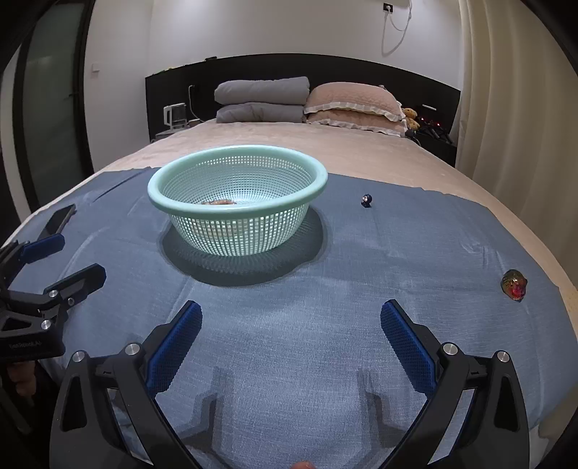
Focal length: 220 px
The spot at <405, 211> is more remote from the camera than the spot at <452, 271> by 4 inches.
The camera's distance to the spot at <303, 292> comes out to 8 inches.
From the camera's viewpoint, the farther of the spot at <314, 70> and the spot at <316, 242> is the spot at <314, 70>.
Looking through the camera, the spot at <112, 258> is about 8 inches away.
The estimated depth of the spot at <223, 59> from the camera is 53 inches.
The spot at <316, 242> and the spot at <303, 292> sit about 3 inches from each other.
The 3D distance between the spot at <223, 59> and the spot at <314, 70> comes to 31 inches.
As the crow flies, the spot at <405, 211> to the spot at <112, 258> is 17 inches.
